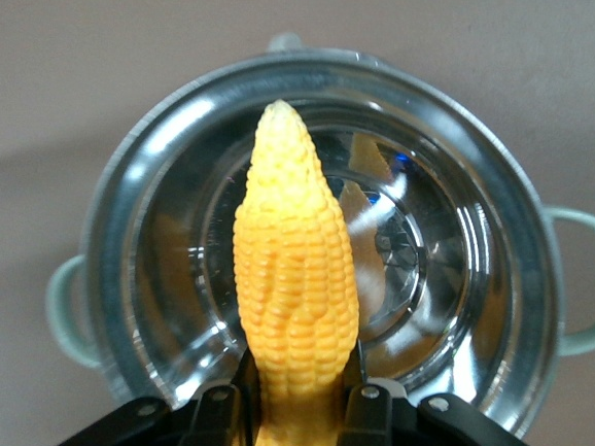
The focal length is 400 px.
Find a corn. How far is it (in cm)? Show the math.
Position in the image: (299, 306)
Edges: (237, 286), (354, 276)
Size in pixels = √((354 − 237)² + (286 − 276)²) = 117 px
Physical size ≈ 4.2 cm
Distance = focal length × physical size / size in pixels = 400 × 4.2 / 117 = 14.4 cm
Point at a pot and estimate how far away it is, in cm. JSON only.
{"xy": [175, 329], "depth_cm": 21.1}
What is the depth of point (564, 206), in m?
0.285
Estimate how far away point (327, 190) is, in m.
0.145
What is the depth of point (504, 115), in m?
0.284
